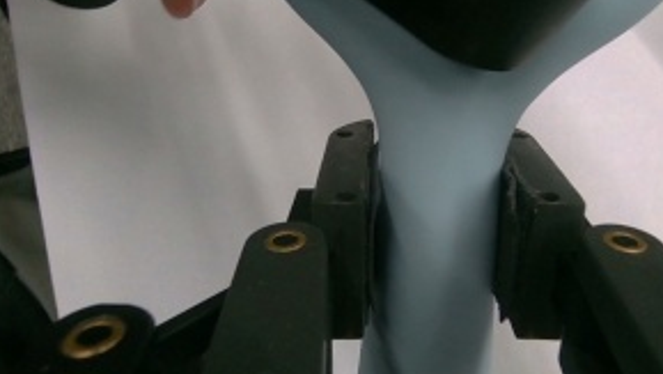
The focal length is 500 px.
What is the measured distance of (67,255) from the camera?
167 millimetres

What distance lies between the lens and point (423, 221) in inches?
3.37

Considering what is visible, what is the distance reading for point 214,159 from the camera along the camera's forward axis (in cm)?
18.5

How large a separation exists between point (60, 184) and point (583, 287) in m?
0.167

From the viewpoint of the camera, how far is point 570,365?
0.072 metres

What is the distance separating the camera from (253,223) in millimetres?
176

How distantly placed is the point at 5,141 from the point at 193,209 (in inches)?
36.54

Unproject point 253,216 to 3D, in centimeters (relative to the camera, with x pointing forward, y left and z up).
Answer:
(17.7, 2.6, -1.0)

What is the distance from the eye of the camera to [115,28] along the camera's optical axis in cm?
20.6

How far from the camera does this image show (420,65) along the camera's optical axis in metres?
0.075

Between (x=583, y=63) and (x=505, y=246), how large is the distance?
6.97 inches

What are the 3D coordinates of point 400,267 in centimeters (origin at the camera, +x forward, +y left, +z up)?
(8.9, -1.2, -1.4)

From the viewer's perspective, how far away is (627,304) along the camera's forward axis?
0.058m

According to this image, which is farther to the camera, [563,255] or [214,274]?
[214,274]

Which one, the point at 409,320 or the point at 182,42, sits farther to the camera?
the point at 182,42

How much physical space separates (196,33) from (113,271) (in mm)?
100

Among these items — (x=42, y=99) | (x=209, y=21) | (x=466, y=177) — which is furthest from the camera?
(x=209, y=21)

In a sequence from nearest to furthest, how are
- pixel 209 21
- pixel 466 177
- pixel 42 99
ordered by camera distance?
pixel 466 177, pixel 42 99, pixel 209 21

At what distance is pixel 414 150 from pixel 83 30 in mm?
175

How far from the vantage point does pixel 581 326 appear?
6.9 centimetres

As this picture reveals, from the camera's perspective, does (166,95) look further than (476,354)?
Yes

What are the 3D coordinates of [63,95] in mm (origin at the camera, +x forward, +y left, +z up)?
(192, 98, 34)

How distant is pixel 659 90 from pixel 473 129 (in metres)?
0.193
